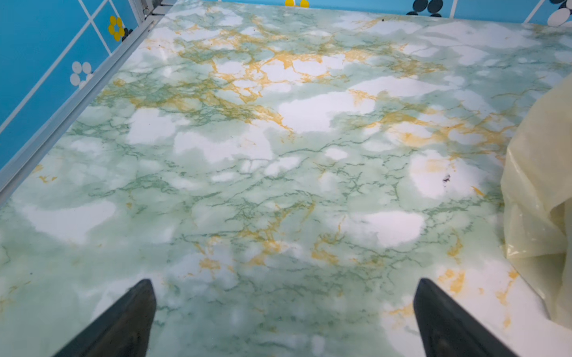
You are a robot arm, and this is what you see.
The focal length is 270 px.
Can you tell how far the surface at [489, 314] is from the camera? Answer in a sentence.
It's about 6 inches away.
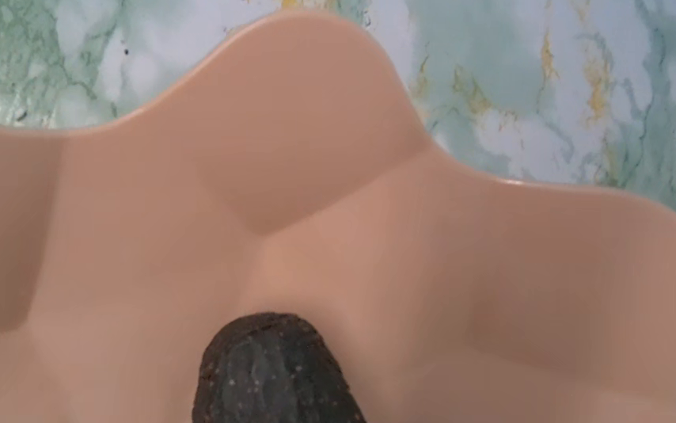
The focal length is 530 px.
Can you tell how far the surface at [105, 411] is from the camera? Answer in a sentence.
It's about 5 inches away.
